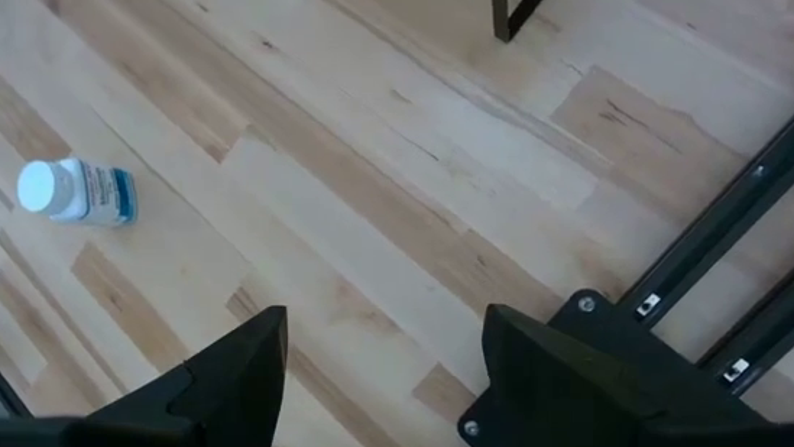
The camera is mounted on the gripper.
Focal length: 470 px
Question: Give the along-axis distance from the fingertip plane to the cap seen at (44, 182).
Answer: roughly 24.7 cm

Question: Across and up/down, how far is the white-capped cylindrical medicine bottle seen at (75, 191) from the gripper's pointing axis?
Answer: left 22.3 cm, down 3.0 cm

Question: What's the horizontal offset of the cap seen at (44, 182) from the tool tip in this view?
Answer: left 23.9 cm

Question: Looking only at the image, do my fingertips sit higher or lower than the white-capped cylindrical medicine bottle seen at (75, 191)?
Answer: lower

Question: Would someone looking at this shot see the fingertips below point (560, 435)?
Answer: no

